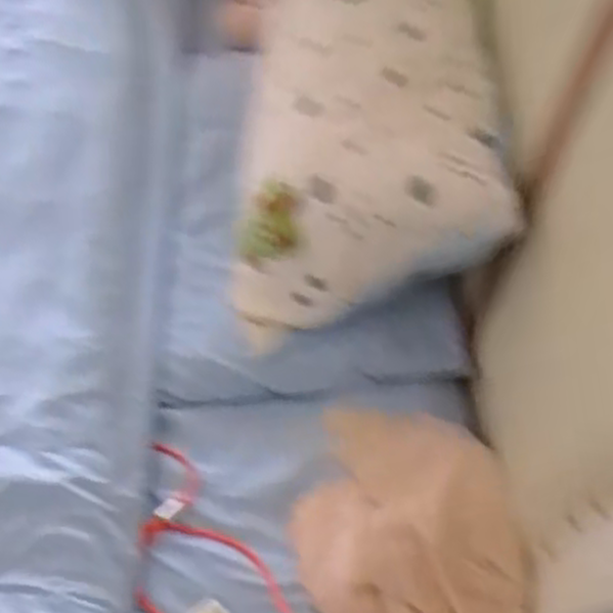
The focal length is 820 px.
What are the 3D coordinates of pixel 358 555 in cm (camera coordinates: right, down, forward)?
(5.4, 25.8, 82.5)

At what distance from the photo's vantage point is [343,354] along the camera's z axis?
3.396 ft

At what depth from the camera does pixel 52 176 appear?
48.65 inches

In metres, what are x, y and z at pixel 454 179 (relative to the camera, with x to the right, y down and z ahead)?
(0.139, -0.115, 0.817)

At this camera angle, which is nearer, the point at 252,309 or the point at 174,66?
the point at 252,309

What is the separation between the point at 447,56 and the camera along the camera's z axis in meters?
0.93

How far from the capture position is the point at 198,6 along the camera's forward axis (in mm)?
1551

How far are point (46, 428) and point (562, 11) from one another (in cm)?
68.0

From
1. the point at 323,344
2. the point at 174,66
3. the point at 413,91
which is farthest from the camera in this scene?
the point at 174,66

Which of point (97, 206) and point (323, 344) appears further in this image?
point (97, 206)

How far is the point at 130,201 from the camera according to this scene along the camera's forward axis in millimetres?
1226

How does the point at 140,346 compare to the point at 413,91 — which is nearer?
the point at 413,91

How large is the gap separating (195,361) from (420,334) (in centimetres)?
28.2

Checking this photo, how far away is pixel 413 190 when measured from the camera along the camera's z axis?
2.784 ft

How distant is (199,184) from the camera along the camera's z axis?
48.47 inches

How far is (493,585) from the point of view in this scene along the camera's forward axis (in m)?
0.80

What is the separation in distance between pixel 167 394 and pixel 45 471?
0.20 meters

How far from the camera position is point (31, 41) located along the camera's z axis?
1.41 meters

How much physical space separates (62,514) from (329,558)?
0.956ft

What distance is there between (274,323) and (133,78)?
0.61 m

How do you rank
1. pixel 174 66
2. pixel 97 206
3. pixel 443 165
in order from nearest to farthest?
pixel 443 165 → pixel 97 206 → pixel 174 66

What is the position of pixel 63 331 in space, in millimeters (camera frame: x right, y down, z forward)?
(-309, 33, 1038)

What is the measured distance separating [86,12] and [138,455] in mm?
911
